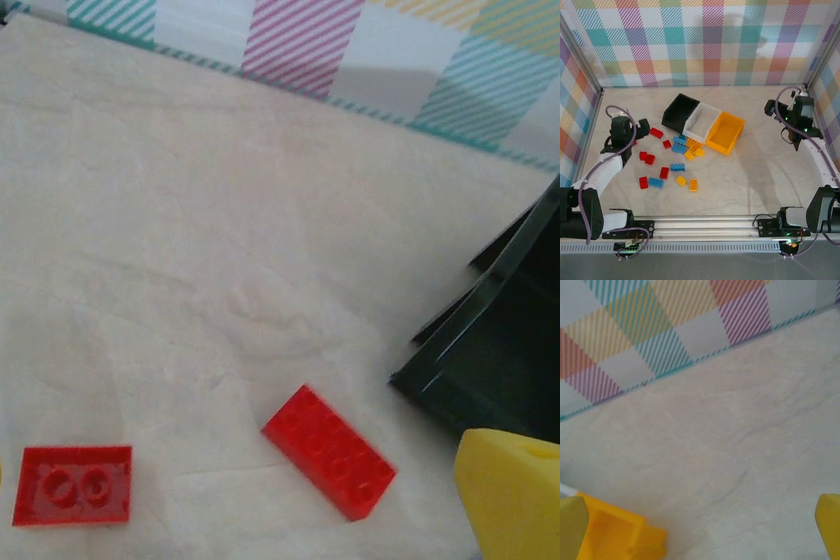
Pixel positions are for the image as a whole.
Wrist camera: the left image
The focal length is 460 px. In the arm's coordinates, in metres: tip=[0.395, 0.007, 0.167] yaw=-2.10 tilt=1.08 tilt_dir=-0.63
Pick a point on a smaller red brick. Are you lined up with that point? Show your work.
Smaller red brick: at (72, 487)
Spot straight below the gripper: (165, 538)
Gap right in the image: about -0.044 m
Gap up in the image: about 0.017 m
Image right, in the arm's axes = (cos(yaw), sin(yaw)) = (cos(-2.10), sin(-2.10)) = (-0.505, -0.863)
Image up, in the arm's axes = (-sin(yaw), cos(yaw)) = (0.863, -0.505)
Move = gap right * image right + gap up * image up = -0.044 * (-0.505, -0.863) + 0.017 * (0.863, -0.505) = (0.037, 0.029) m
Target = tip + move = (0.395, 0.007) + (0.037, 0.029) = (0.432, 0.036) m
Length of the move = sqrt(0.037^2 + 0.029^2) = 0.047 m
Lined up (within 0.02 m)? 0.047 >= 0.02, so no
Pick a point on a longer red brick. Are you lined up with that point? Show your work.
Longer red brick: at (329, 451)
Spot straight below the gripper: (165, 538)
Gap right in the image: about 0.079 m
Gap up in the image: about 0.038 m
Image right, in the arm's axes = (cos(yaw), sin(yaw)) = (cos(-2.10), sin(-2.10)) = (-0.505, -0.863)
Image up, in the arm's axes = (-sin(yaw), cos(yaw)) = (0.863, -0.505)
Move = gap right * image right + gap up * image up = 0.079 * (-0.505, -0.863) + 0.038 * (0.863, -0.505) = (-0.007, -0.087) m
Target = tip + move = (0.395, 0.007) + (-0.007, -0.087) = (0.388, -0.080) m
Length of the move = sqrt((-0.007)^2 + (-0.087)^2) = 0.087 m
Lined up (within 0.02 m)? 0.087 >= 0.02, so no
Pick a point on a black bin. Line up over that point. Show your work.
Black bin: at (511, 350)
Spot straight below the gripper: (165, 538)
Gap right in the image: about 0.222 m
Gap up in the image: about 0.111 m
Image right, in the arm's axes = (cos(yaw), sin(yaw)) = (cos(-2.10), sin(-2.10)) = (-0.505, -0.863)
Image up, in the arm's axes = (-sin(yaw), cos(yaw)) = (0.863, -0.505)
Move = gap right * image right + gap up * image up = 0.222 * (-0.505, -0.863) + 0.111 * (0.863, -0.505) = (-0.016, -0.248) m
Target = tip + move = (0.395, 0.007) + (-0.016, -0.248) = (0.379, -0.241) m
Length of the move = sqrt((-0.016)^2 + (-0.248)^2) = 0.249 m
Already lined up (within 0.02 m)? 0.249 >= 0.02, so no
